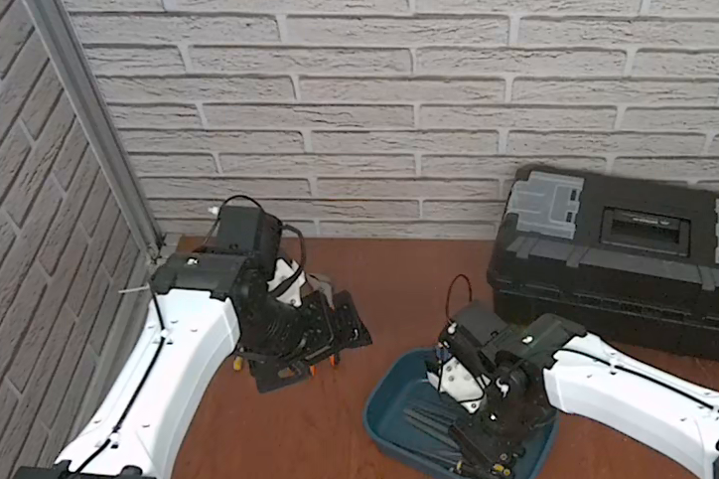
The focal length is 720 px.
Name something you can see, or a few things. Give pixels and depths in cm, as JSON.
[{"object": "black plastic toolbox", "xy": [655, 267], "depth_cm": 97.2}]
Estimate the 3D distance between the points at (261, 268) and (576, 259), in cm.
45.2
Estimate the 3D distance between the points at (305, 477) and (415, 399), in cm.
18.5
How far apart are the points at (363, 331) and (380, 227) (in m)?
0.52
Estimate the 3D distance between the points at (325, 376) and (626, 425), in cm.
56.9
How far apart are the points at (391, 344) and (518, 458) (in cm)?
26.8
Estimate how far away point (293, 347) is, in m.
0.75
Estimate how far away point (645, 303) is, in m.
1.00
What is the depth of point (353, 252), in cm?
122.0
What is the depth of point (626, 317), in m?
1.00
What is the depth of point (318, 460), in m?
0.98
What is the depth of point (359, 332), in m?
0.77
